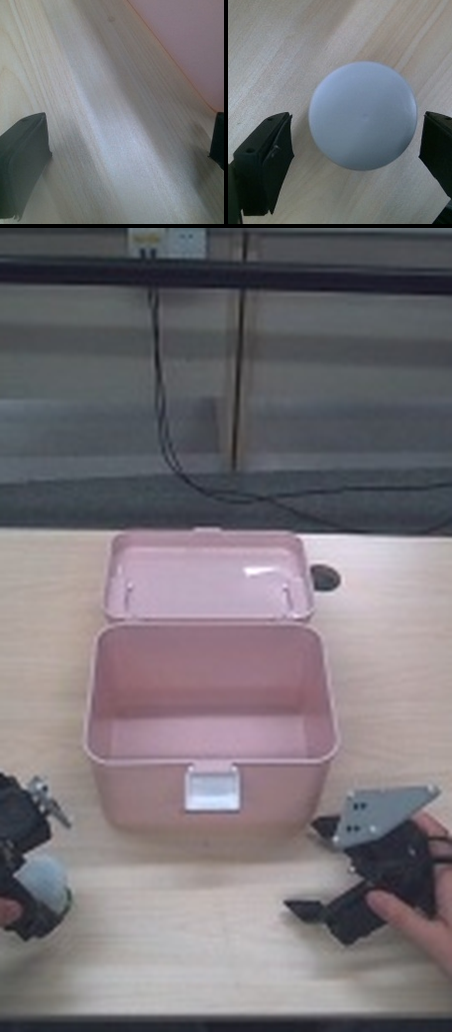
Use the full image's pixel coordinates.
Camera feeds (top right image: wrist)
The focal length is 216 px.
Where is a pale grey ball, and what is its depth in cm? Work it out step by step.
Position in the image: (363, 115)
Endpoints: (362, 61), (362, 170)
Apparent size = 170 − 61 = 109 px
Real size ≈ 4.2 cm
Depth = focal length × real size ÷ apparent size = 216 × 4.2 ÷ 109 = 8.3 cm
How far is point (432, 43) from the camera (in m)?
0.135
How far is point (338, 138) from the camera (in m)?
0.082
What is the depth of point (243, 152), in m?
0.067
